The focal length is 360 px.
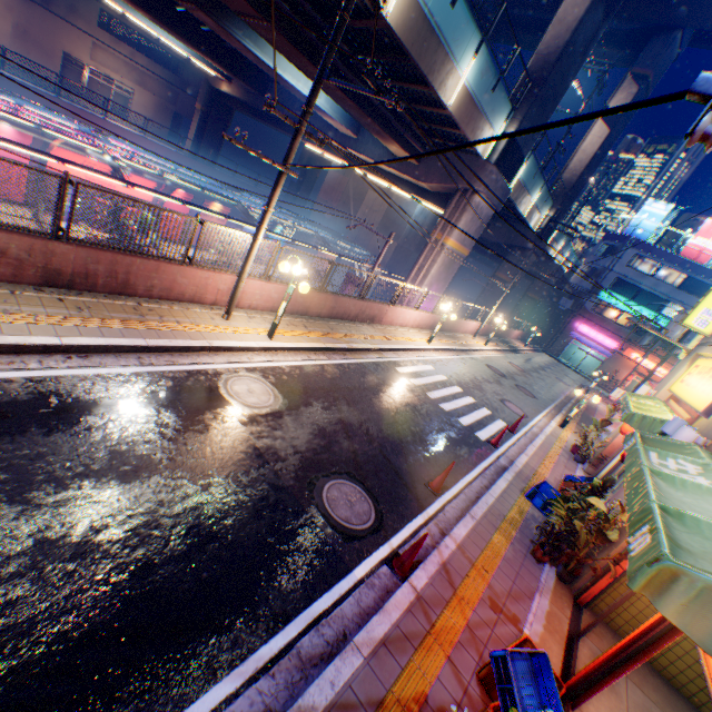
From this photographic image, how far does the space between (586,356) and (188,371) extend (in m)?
51.6

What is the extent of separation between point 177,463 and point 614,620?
8.24 metres

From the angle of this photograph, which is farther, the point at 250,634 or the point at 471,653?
the point at 471,653

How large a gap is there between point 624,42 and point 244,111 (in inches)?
1239

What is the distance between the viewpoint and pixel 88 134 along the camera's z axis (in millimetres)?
17516

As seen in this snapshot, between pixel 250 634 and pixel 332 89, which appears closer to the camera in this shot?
pixel 250 634

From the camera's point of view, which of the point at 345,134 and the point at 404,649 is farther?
the point at 345,134

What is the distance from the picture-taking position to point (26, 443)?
4.57 meters

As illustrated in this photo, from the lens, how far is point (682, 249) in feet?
131

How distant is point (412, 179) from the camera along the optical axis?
21.4 m

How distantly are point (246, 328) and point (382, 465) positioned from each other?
17.2ft

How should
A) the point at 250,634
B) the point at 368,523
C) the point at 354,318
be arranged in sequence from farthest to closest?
the point at 354,318 → the point at 368,523 → the point at 250,634

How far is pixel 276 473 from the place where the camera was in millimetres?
6180

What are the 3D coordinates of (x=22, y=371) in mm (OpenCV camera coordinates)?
(-5126, 231, 5477)

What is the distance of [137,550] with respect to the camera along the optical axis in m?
4.14

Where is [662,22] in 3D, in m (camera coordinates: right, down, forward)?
(21.21, -23.06, 24.64)

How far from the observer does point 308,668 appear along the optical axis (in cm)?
394

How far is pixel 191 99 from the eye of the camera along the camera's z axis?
43562mm

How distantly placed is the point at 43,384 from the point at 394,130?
61.9ft

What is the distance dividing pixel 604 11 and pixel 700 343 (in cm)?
1724

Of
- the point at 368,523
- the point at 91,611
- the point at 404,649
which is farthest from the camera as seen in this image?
the point at 368,523

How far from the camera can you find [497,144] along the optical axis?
18.8m

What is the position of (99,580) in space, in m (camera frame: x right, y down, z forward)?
(-2.69, 2.35, 3.73)
